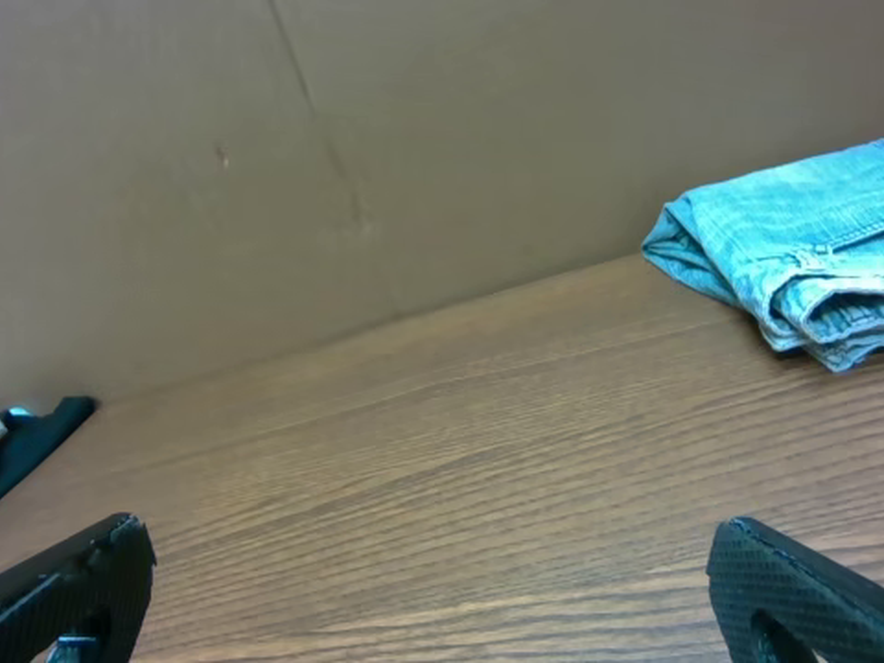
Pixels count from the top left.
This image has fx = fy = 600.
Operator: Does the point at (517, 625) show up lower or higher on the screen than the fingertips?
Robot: Lower.
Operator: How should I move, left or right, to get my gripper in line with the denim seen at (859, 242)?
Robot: Right.
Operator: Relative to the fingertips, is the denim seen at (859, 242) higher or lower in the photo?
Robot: Higher.
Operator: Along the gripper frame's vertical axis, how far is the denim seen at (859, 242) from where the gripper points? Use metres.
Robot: Down: 0.037 m.
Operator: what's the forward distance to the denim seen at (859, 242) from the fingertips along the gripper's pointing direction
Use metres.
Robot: 0.302 m.
